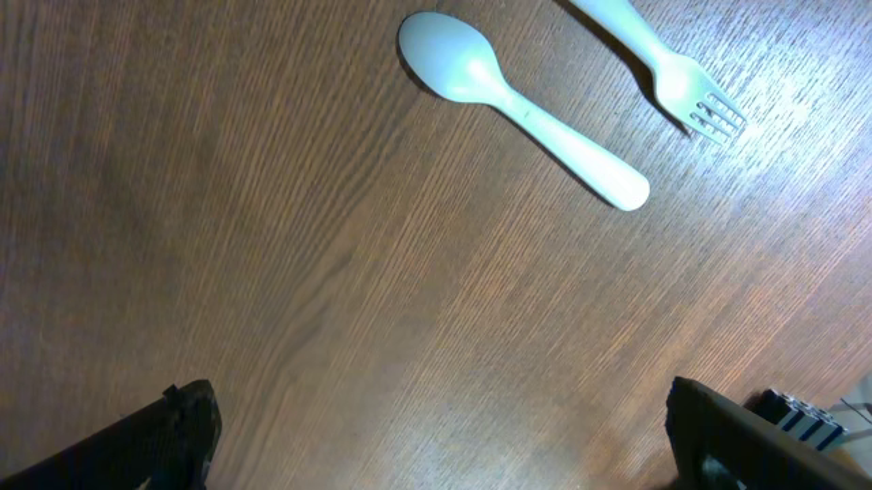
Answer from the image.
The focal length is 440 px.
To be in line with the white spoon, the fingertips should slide 0.8 cm right.
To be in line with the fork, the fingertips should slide 13.1 cm right.
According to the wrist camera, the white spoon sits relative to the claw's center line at 6.6 cm up.
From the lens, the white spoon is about 20.9 cm away.
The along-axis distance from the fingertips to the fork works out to 16.7 cm.
